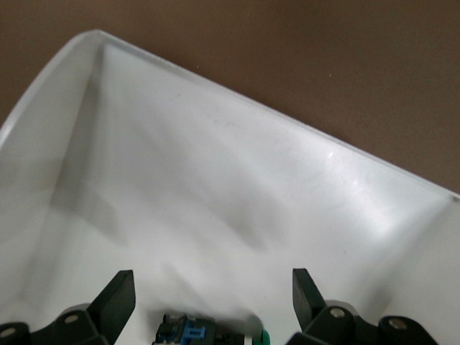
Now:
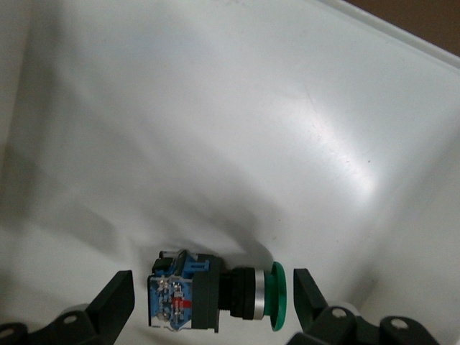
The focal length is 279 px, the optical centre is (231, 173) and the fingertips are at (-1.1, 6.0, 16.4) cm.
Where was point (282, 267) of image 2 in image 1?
[269, 335]
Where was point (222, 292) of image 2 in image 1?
out of view
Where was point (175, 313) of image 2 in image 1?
out of view
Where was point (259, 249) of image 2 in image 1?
[251, 318]
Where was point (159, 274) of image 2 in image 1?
[162, 339]
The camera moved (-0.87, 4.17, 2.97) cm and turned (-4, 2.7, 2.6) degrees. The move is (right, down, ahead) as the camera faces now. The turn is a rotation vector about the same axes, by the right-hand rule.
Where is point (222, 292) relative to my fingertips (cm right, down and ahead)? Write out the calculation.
Match in image 1: out of view, so can't triangulate
Depth: about 15.9 cm
Right of the camera = (x - centre x) * depth / focal length = (222 - 231) * 15.9 / 279 = -0.5 cm
Down from the camera = (y - centre y) * depth / focal length = (292 - 173) * 15.9 / 279 = 6.8 cm
Offset = (right, down, depth) - fingertips = (-0.5, 6.8, 15.9) - (-1.1, 6.0, 16.4) = (0.6, 0.8, -0.5) cm
Would the fingertips close on that exact spot? yes
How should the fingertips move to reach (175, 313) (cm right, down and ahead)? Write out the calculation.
Match in image 1: out of view, so can't triangulate
Depth: about 15.4 cm
Right of the camera = (x - centre x) * depth / focal length = (175 - 231) * 15.4 / 279 = -3.1 cm
Down from the camera = (y - centre y) * depth / focal length = (313 - 173) * 15.4 / 279 = 7.7 cm
Offset = (right, down, depth) - fingertips = (-3.1, 7.7, 15.4) - (-1.1, 6.0, 16.4) = (-2.0, 1.7, -1.0) cm
Would the fingertips close on that exact spot? maybe
